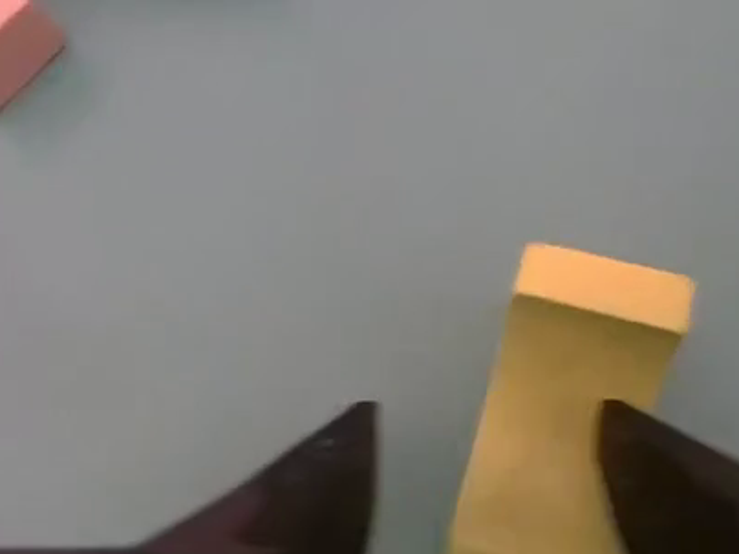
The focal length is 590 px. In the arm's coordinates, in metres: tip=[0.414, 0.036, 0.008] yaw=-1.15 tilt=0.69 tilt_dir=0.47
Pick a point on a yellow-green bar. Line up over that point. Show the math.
Yellow-green bar: at (564, 456)
Spot straight below the gripper: (487, 437)
Error right in the picture ≈ 0.012 m
Error up in the picture ≈ -0.004 m
Picture right, in the arm's axes = (cos(yaw), sin(yaw)) = (cos(-1.15), sin(-1.15)) = (0.408, -0.913)
Picture up, in the arm's axes = (-sin(yaw), cos(yaw)) = (0.913, 0.408)
Move = error right · picture right + error up · picture up = 0.012 · (0.408, -0.913) + (-0.004) · (0.913, 0.408) = (0.001, -0.013) m
Goal = tip + move = (0.414, 0.036) + (0.001, -0.013) = (0.415, 0.023) m
Length of the move = √(0.001² + (-0.013)²) = 0.013 m
Lined up to begin with (within 0.02 m)? 0.013 < 0.02, so yes
